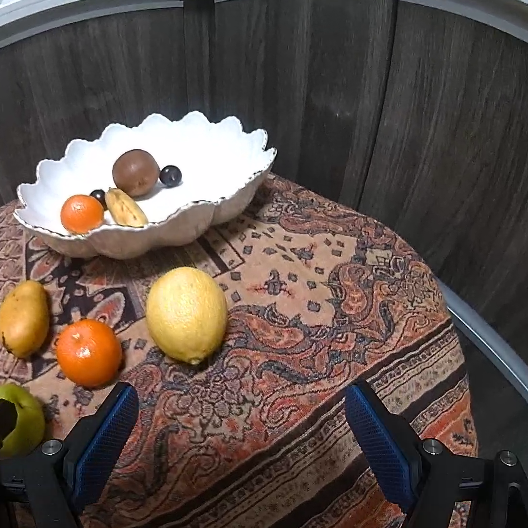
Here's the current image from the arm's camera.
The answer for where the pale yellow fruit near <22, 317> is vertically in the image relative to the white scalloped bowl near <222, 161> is down.
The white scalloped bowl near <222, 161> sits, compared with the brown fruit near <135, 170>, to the right in the photo.
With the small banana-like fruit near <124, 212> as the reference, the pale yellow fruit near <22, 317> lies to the left in the picture.
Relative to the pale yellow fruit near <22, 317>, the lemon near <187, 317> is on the right in the image.
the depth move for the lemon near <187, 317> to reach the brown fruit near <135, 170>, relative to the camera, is farther
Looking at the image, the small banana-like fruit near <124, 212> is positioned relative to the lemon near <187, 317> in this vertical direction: up.
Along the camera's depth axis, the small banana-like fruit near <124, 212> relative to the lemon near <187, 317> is farther.
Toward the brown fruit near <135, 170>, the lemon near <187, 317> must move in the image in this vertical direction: up.
